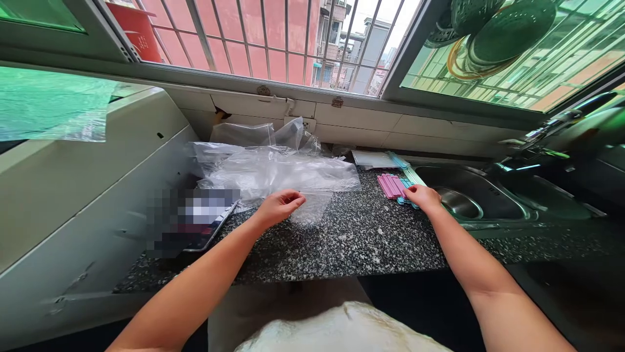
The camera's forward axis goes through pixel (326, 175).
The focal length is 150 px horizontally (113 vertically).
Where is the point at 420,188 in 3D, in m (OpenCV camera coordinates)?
(0.258, 0.046, 0.424)

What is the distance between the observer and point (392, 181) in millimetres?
513

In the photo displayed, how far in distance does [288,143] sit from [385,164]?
0.39m

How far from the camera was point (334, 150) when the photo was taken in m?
0.65

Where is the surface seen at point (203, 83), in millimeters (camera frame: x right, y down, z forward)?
(-370, -369, 460)

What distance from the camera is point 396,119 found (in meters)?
0.63

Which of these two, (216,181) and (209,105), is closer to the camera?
(216,181)

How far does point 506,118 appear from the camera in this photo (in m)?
0.67

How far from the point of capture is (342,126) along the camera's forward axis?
2.122 feet

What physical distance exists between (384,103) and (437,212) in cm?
52.4

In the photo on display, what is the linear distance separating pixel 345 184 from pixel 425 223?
262mm

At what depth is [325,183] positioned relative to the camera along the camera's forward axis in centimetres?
47.3

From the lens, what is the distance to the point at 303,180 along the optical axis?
1.556ft

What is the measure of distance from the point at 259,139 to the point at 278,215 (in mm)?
410

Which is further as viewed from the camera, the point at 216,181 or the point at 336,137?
the point at 336,137

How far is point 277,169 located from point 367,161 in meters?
0.34

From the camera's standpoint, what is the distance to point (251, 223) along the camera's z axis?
261 mm

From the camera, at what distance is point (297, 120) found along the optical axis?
468mm

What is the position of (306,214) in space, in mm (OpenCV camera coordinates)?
(-50, 127, 380)

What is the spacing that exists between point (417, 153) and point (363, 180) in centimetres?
50.1

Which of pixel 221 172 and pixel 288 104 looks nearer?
pixel 221 172
